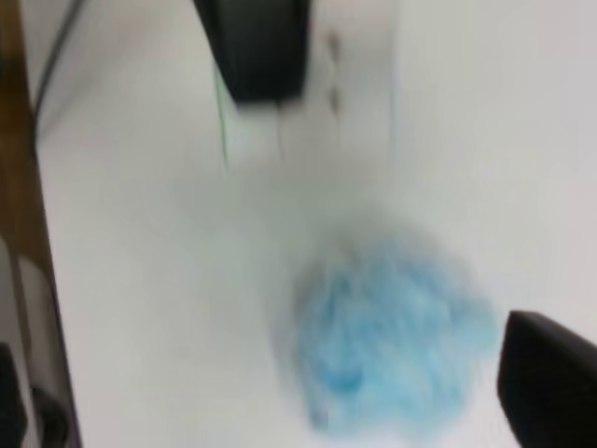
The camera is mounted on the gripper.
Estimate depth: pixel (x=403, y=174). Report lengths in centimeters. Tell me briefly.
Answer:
The depth is 48 cm.
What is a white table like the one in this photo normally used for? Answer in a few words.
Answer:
Holding things or working on
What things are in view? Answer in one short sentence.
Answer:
A crumpled light blue item, a dark blurry object with a cable, and part of a dark gripper are seen over a white surface.
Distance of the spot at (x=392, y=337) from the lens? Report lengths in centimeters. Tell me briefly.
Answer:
Maybe 42 cm.
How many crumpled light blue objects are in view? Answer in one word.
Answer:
One
